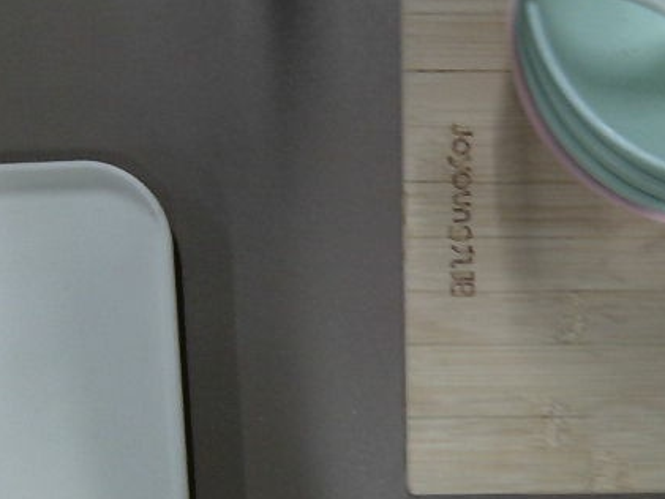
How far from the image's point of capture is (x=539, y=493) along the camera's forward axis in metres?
0.296

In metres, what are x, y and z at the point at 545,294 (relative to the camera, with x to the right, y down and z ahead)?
(0.088, 0.018, 0.296)

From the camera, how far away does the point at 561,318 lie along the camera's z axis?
0.968ft

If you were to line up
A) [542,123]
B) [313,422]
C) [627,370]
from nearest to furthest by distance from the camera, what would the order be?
1. [542,123]
2. [627,370]
3. [313,422]

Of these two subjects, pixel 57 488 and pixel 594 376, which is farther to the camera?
pixel 57 488

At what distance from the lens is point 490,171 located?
29.7 centimetres

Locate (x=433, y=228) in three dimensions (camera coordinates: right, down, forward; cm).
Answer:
(4.2, -0.9, 29.9)

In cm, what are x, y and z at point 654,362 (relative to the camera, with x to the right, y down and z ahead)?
(13.5, 4.7, 29.2)

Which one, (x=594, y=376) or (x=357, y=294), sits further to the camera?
(x=357, y=294)

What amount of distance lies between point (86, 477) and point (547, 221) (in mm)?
228

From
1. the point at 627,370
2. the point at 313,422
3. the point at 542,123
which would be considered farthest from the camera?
the point at 313,422

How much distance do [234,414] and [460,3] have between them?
198 mm

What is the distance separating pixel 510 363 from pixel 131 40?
21.1 cm

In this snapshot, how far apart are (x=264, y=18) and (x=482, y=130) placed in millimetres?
105

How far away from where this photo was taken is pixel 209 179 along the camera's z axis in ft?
1.061

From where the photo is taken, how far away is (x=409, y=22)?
302mm

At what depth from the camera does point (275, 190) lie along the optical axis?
32.1 centimetres

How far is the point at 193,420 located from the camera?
32.4 centimetres

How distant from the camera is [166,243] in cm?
32.1

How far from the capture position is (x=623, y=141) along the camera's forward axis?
0.191 m

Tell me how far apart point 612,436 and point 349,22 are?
0.208 meters

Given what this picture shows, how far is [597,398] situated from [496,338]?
50mm
